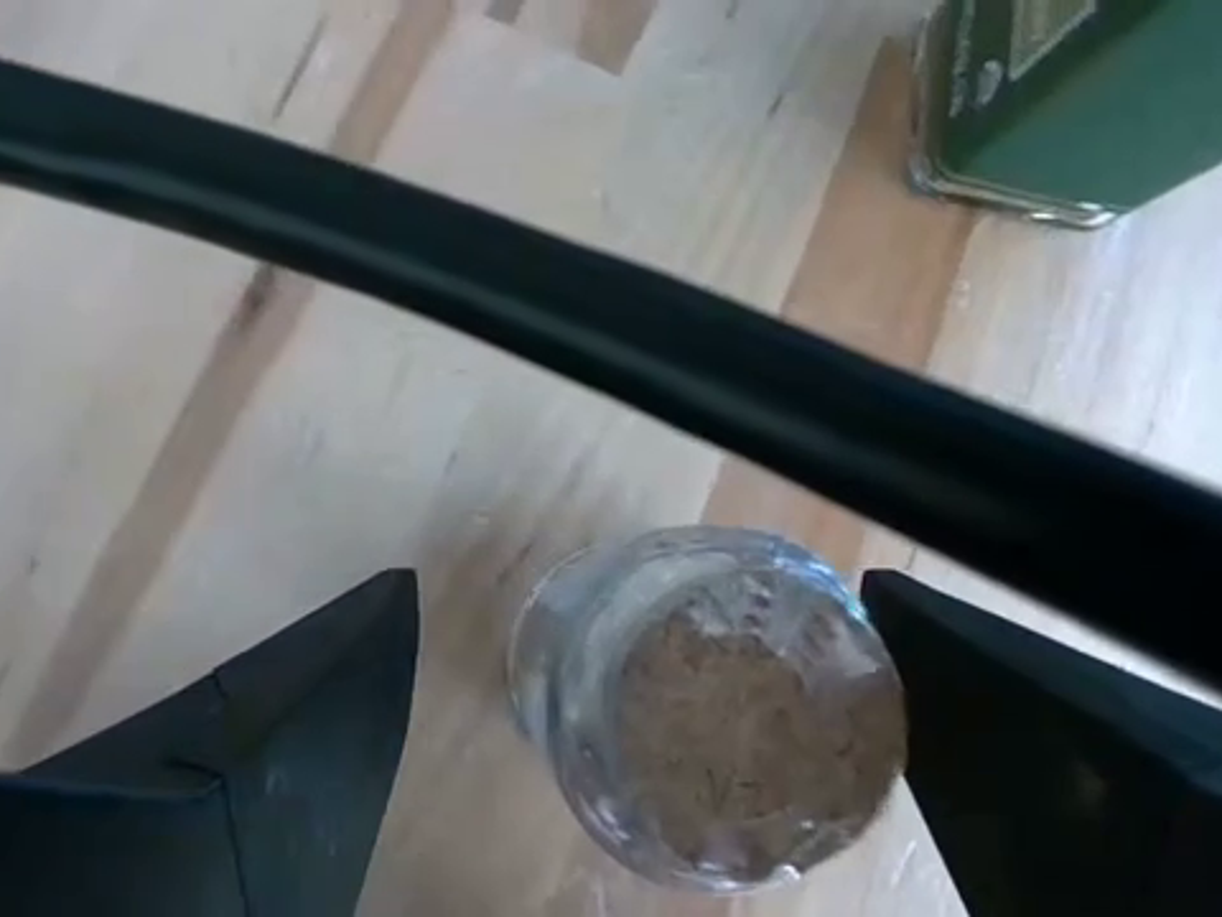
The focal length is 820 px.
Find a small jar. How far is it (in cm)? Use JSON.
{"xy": [706, 686], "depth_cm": 8.3}
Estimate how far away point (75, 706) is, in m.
0.128
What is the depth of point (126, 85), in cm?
14.2
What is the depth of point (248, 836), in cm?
6.2
